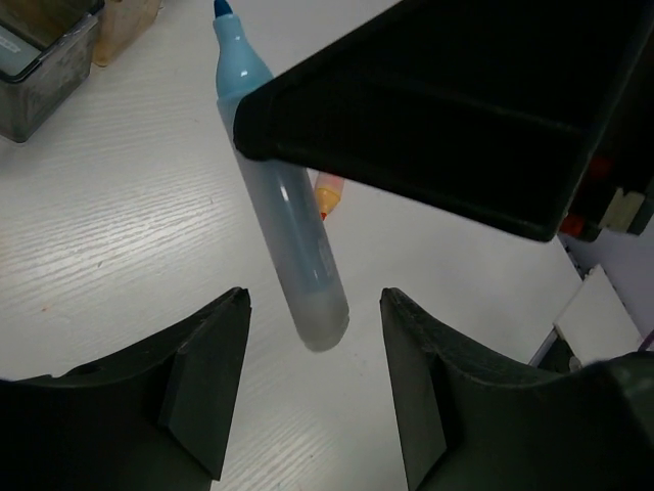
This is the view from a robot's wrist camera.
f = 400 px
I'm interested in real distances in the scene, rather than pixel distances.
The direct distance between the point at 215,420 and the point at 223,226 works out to 19.9 cm.
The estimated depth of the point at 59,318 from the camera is 21.9 cm.
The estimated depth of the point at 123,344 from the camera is 23.2 cm.
